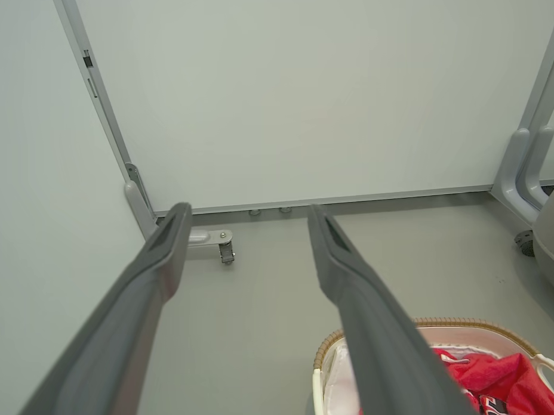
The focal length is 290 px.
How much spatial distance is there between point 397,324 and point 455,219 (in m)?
0.892

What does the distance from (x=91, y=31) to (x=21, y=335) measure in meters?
0.544

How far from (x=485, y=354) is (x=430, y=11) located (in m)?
0.597

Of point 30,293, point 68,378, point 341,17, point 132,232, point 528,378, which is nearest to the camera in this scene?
point 68,378

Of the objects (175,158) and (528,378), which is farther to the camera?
(175,158)

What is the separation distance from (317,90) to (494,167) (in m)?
0.516

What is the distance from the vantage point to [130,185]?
0.585 metres

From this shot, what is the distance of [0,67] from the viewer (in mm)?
290

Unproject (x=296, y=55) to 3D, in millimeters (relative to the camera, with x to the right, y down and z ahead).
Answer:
(40, -309, 587)

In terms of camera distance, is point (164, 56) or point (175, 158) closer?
point (164, 56)

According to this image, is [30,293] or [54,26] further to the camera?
[54,26]

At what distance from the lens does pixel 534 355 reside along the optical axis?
0.400 metres

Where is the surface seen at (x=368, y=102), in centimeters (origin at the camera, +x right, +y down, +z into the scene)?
(20.2, -23.5, 66.2)

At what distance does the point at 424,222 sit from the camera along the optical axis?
32.87 inches

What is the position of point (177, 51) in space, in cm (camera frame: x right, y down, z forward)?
(-19.8, -31.6, 55.4)

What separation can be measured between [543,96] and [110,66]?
967 mm

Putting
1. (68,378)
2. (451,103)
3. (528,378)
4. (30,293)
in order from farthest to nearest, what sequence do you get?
(451,103)
(528,378)
(30,293)
(68,378)

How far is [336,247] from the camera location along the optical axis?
0.296ft

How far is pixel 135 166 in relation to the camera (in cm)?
69.5

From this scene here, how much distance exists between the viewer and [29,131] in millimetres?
334

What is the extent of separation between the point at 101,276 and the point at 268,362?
343 mm

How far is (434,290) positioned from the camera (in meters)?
0.664

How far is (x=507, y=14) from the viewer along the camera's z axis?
584mm
